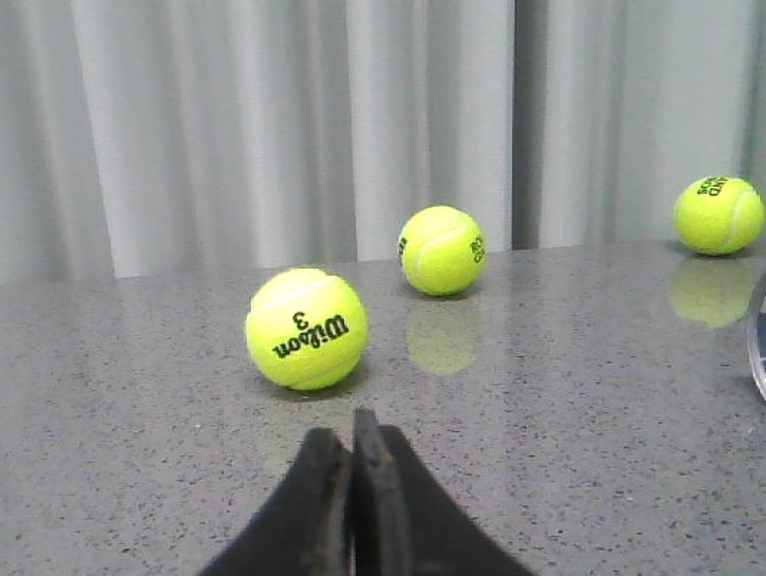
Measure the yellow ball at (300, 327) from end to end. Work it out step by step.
Actual size ≈ 6.6 cm
Opposite edges: (249, 311), (365, 347)
Apparent size = √((365 - 249)² + (347 - 311)²) = 121 px
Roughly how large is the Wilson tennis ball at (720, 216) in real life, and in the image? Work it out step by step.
Actual size ≈ 6.4 cm
Opposite edges: (720, 177), (720, 254)
Apparent size = 254 - 177 = 77 px
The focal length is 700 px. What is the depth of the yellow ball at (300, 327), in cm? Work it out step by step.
Distance from the camera = focal length · actual size / apparent size = 700 · 6.6 / 121 = 38.2 cm
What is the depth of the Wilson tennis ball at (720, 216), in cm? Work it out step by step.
Distance from the camera = focal length · actual size / apparent size = 700 · 6.4 / 77 = 58.2 cm
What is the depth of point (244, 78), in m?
0.619
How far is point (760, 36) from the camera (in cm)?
62.3
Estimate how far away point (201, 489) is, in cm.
31.0
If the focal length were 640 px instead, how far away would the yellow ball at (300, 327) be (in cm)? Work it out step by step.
Distance from the camera = focal length · actual size / apparent size = 640 · 6.6 / 121 = 34.9 cm
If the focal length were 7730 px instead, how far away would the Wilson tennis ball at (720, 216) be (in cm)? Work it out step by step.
Distance from the camera = focal length · actual size / apparent size = 7730 · 6.4 / 77 = 642.5 cm
